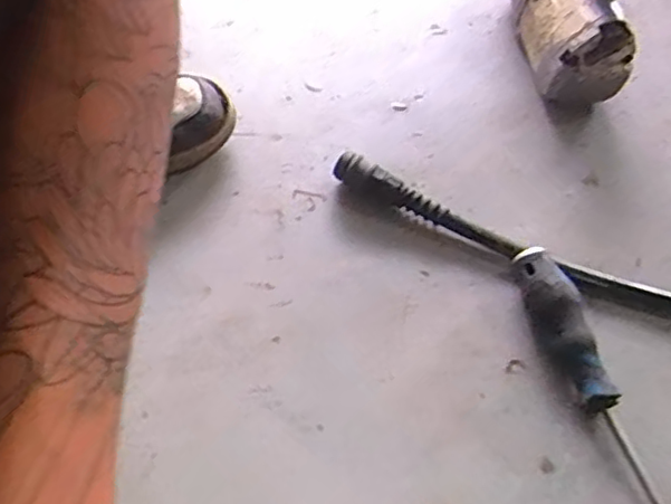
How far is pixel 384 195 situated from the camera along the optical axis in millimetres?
558

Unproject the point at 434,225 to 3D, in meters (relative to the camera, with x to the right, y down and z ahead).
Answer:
(0.075, -0.021, 0.548)

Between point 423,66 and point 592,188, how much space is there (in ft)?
0.598

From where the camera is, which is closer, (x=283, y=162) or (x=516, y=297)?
(x=516, y=297)

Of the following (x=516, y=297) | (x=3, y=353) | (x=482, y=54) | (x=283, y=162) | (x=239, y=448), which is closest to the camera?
(x=3, y=353)

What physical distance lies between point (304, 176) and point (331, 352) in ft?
0.494

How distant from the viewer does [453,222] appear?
542 mm

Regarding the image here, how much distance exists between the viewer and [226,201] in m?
0.546

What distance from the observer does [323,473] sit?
0.451m

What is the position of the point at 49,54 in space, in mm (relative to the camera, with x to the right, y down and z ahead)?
(-94, -65, 220)

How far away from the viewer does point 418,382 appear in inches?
19.31

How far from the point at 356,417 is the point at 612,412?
16.1 cm

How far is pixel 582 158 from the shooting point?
60.4 centimetres

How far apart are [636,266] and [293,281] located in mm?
251

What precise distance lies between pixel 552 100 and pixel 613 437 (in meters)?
0.295

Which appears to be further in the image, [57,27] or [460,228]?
[460,228]

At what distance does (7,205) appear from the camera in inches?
8.65

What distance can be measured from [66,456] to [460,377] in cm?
32.9

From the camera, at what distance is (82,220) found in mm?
222

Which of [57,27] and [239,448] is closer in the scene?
[57,27]

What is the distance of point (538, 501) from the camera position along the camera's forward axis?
1.502ft

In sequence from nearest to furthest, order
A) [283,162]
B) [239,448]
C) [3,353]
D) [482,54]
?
[3,353] → [239,448] → [283,162] → [482,54]

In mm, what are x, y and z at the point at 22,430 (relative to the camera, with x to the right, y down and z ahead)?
(-89, 51, 199)
